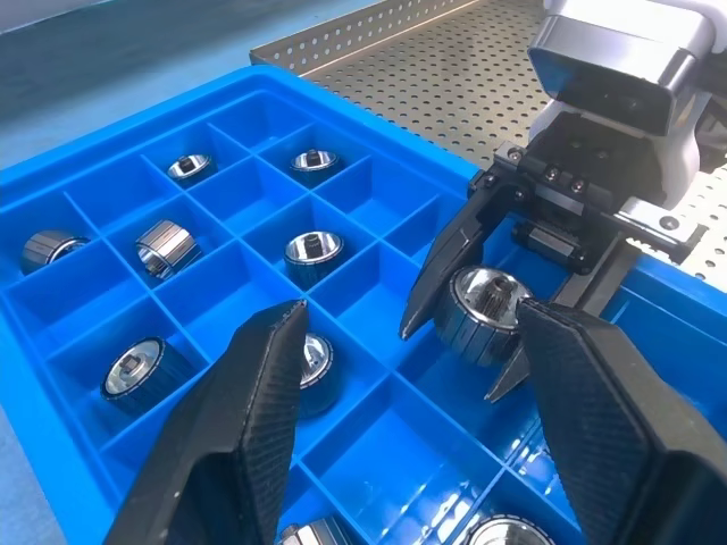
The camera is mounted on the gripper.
depth reading for the surface at [635, 50] (centimetres): 11.2
depth reading for the surface at [138, 412] (centimetres): 20.3
depth reading for the surface at [249, 432] (centimetres): 6.2
